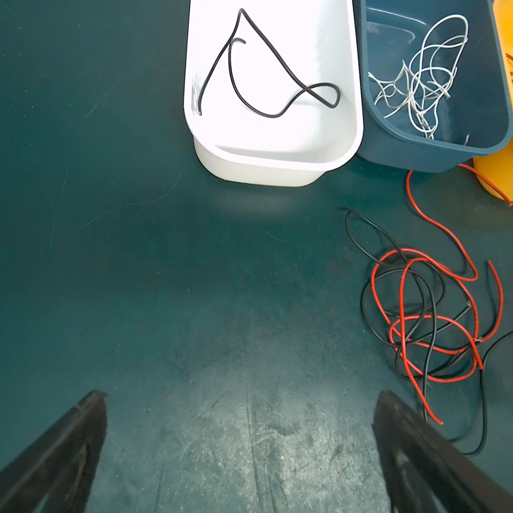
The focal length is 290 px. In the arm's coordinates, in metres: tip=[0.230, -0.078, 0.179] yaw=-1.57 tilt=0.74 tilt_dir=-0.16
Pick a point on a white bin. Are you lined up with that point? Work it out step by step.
White bin: at (230, 134)
Spot straight below the gripper: (206, 360)
Error right in the image ≈ 0.020 m
Error up in the image ≈ 0.217 m
Image right, in the arm's axes = (cos(yaw), sin(yaw)) = (cos(-1.57), sin(-1.57)) = (0.001, -1.000)
Image up, in the arm's axes = (-sin(yaw), cos(yaw)) = (1.000, 0.001)
Move = error right × image right + error up × image up = 0.020 × (0.001, -1.000) + 0.217 × (1.000, 0.001) = (0.217, -0.020) m
Target = tip + move = (0.230, -0.078) + (0.217, -0.020) = (0.447, -0.098) m
Length of the move = √(0.217² + (-0.020)²) = 0.218 m
Lined up (within 0.02 m)? 0.218 ≥ 0.02, so no
